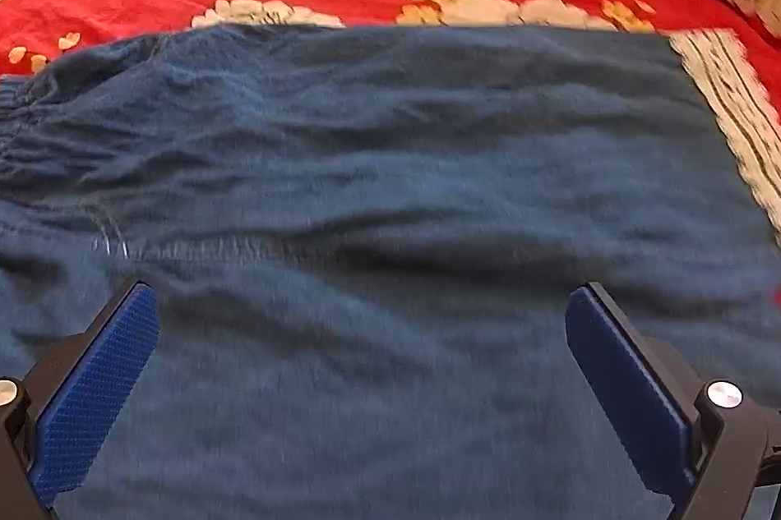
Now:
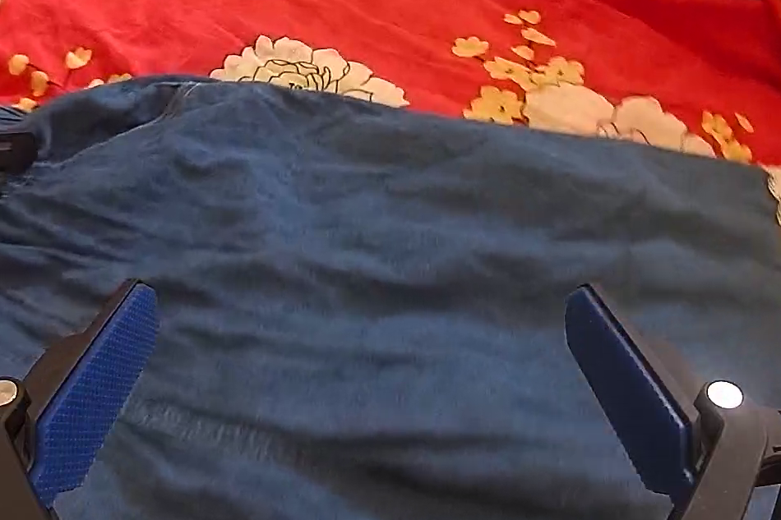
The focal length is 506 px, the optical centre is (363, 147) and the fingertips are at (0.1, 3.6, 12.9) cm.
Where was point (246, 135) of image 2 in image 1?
[217, 59]
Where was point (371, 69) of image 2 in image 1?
[311, 9]
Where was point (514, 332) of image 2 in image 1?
[452, 157]
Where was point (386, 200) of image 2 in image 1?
[334, 86]
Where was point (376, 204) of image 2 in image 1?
[326, 91]
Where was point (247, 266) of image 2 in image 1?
[229, 132]
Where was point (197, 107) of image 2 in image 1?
[175, 44]
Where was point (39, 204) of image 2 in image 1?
[56, 128]
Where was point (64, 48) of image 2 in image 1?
[55, 36]
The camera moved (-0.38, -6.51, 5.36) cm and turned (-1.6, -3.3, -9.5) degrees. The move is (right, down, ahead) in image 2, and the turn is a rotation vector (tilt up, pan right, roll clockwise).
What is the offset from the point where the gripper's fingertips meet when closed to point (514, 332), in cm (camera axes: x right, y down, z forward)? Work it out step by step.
In image 1: (452, 157)
Lens distortion: too large to triangulate
Depth by eye ≈ 17.6 cm
Right of the camera ≈ 5.7 cm
Down from the camera ≈ 7.0 cm
Offset = (right, down, depth) − fingertips = (5.7, 7.0, 17.6) − (0.1, 3.6, 12.9) = (5.6, 3.4, 4.7) cm
Between the fingers? no
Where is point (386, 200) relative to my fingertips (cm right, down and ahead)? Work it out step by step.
In image 1: (334, 86)
Lens distortion: small
Without the rotation = (334, 86) rotated by (1.6, 3.3, 9.5) degrees = (375, 70)
Disparity in y = 70 − 200 = -130 px
Pixels from centre = 70 − 147 = -77 px
Depth = (focal length × move down − pixels from centre × move ahead) / disparity = (506 × (-6.51) − (-77) × 5.36) / (-130) = (-3294.06 − (-412.72)) / (-130) = -2881.34 / (-130) = 22.2 cm
Right of the camera = (x − centre x) × depth / focal length = (386 − 363) × 22.2 / 506 = 1.0 cm
Down from the camera = (y − centre y) × depth / focal length = (200 − 147) × 22.2 / 506 = 2.3 cm
Offset = (right, down, depth) − fingertips = (1.0, 2.3, 22.2) − (0.1, 3.6, 12.9) = (0.9, -1.3, 9.3) cm
Between the fingers? no
